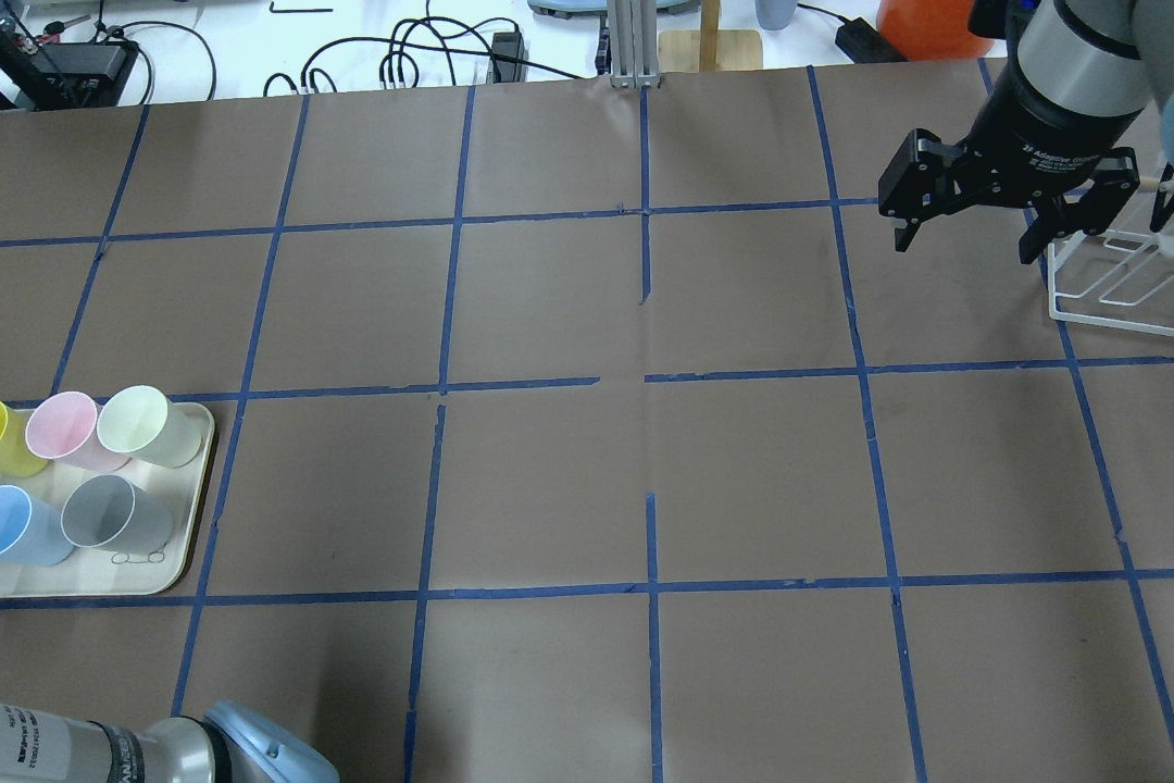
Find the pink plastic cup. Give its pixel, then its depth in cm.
(63, 425), 85.0 cm
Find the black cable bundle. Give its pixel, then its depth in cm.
(501, 46), 121.5 cm
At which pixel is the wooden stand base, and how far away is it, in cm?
(708, 47), 113.9 cm
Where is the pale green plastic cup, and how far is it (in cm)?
(140, 421), 85.0 cm
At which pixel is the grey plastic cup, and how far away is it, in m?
(101, 510), 0.803 m
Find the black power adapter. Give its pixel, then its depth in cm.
(861, 41), 115.6 cm
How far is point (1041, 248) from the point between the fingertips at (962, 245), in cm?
5.3
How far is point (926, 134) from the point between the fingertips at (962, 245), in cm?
12.0
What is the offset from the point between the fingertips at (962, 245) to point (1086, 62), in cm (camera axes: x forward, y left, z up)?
-19.8, 2.6, 5.1
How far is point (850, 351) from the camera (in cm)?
88.4
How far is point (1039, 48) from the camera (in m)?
0.389
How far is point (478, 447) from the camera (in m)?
0.862
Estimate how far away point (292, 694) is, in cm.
76.2
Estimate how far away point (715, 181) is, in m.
0.993
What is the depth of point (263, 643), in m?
0.781
